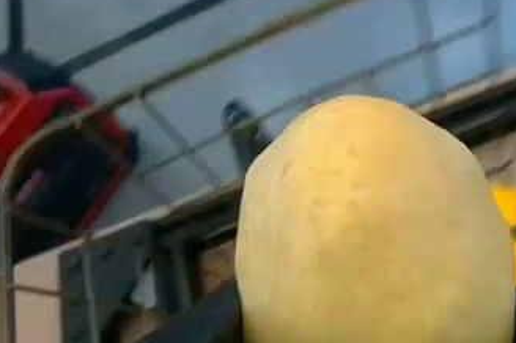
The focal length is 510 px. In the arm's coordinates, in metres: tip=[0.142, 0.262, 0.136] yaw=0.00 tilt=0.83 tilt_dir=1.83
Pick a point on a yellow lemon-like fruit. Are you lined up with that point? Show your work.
Yellow lemon-like fruit: at (378, 290)
Where the gripper would land if it went straight down: (372, 304)
Gap right in the image ≈ 0.005 m
Gap up in the image ≈ -0.005 m, ignoring height (the point only appears above the landing spot because of the viewpoint)
Image right, in the arm's axes = (cos(yaw), sin(yaw)) = (cos(0.00), sin(0.00)) = (1.000, 0.000)
Image up, in the arm's axes = (-sin(yaw), cos(yaw)) = (0.000, 1.000)
Move = gap right × image right + gap up × image up = 0.005 × (1.000, 0.000) + (-0.005) × (0.000, 1.000) = (0.005, -0.005) m
Target = tip + move = (0.142, 0.262) + (0.005, -0.005) = (0.147, 0.257) m
Distance to move = √(0.005² + (-0.005)²) = 0.007 m
Lined up (within 0.02 m)? 0.007 < 0.02, so yes
